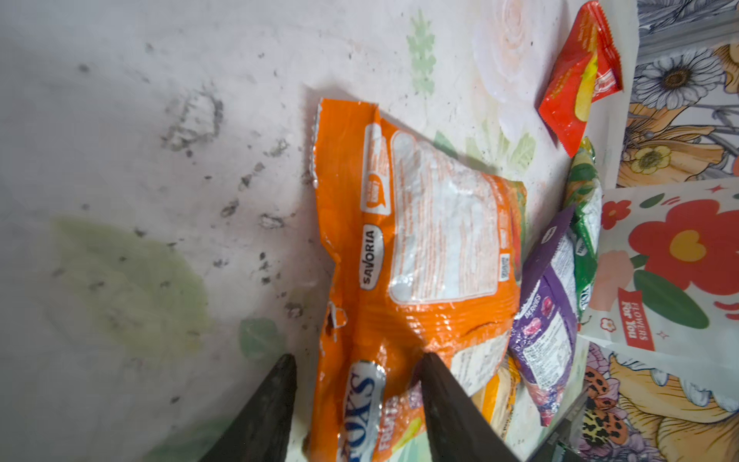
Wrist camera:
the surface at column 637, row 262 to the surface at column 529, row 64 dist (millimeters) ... 245
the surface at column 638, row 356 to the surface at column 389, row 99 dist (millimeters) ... 416
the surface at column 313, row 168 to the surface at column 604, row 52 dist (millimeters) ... 292
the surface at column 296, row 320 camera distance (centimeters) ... 9.3
